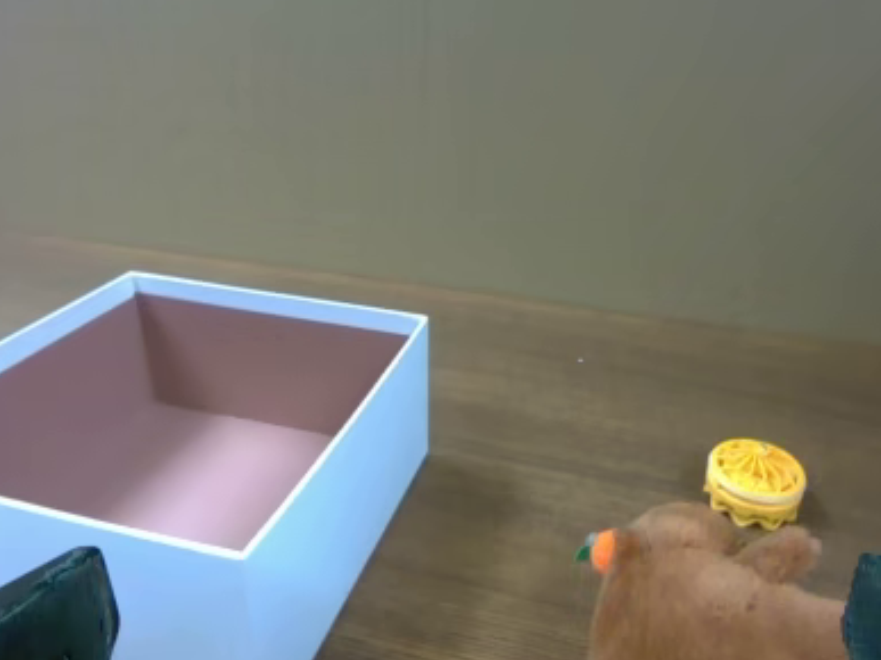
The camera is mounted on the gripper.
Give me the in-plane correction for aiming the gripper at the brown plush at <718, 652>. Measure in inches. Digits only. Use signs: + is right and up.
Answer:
(2.8, -4.7)
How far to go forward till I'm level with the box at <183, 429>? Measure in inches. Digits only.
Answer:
12.2
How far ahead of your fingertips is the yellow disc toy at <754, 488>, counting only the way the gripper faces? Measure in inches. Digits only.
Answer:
9.6
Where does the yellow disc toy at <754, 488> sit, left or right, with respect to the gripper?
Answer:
right
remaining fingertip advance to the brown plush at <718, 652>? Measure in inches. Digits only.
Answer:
3.7
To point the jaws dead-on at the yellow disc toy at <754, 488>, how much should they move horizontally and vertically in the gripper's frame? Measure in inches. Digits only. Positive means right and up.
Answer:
(5.4, -6.7)
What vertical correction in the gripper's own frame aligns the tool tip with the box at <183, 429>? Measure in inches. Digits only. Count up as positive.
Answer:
-7.1
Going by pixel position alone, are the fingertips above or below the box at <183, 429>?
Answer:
below
